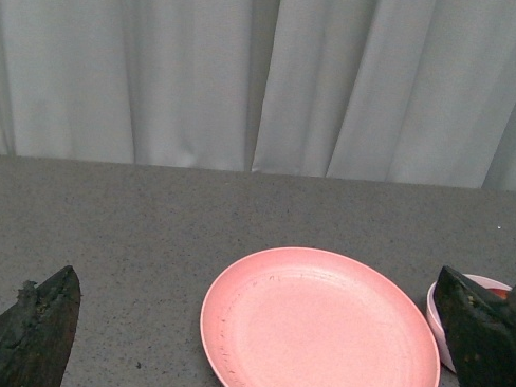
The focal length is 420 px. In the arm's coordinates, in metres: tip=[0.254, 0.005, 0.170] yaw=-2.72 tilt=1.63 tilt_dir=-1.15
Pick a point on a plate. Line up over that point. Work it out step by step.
Plate: at (320, 343)
Spot straight below the gripper: below the image
Error right in the image: about 0.104 m
Error up in the image: about 0.229 m
Image right, in the arm's axes = (cos(yaw), sin(yaw)) = (cos(-2.72), sin(-2.72)) = (-0.912, -0.409)
Image up, in the arm's axes = (-sin(yaw), cos(yaw)) = (0.409, -0.912)
Move = error right * image right + error up * image up = 0.104 * (-0.912, -0.409) + 0.229 * (0.409, -0.912) = (-0.001, -0.251) m
Target = tip + move = (0.254, 0.005) + (-0.001, -0.251) = (0.253, -0.246) m
Distance to move = sqrt((-0.001)^2 + (-0.251)^2) = 0.251 m
Lined up before the move (within 0.02 m)? 0.251 >= 0.02, so no
